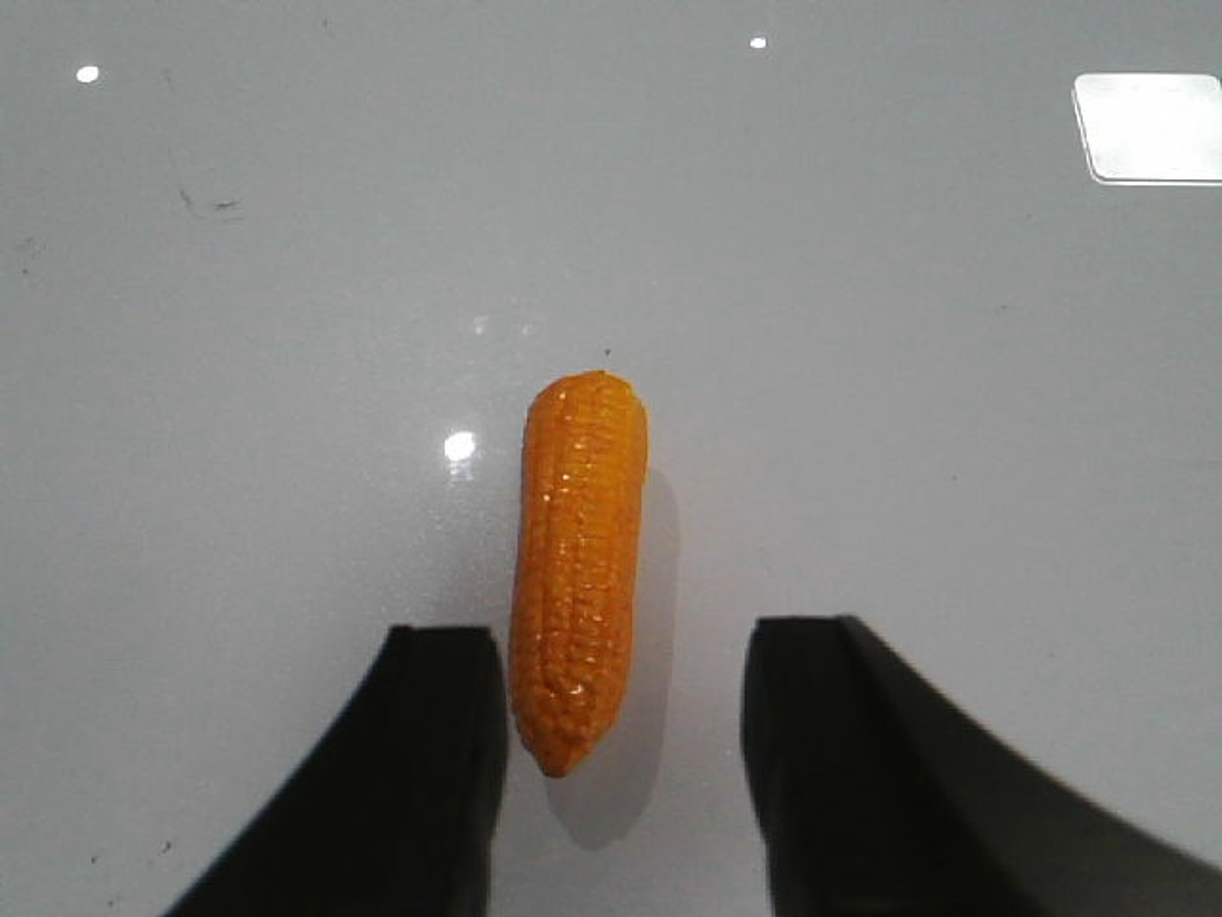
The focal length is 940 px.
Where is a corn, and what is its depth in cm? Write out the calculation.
Position in the image: (587, 440)
Edge pixels: (562, 775), (590, 373)
Size in the image = sqrt((590 - 562)**2 + (775 - 373)**2) = 403 px
Real size ~ 13.4 cm
Depth = focal length * real size / size in the image = 940 * 13.4 / 403 = 31.3 cm
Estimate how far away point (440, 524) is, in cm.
35.5
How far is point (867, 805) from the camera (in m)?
0.084
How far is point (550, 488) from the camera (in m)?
0.308
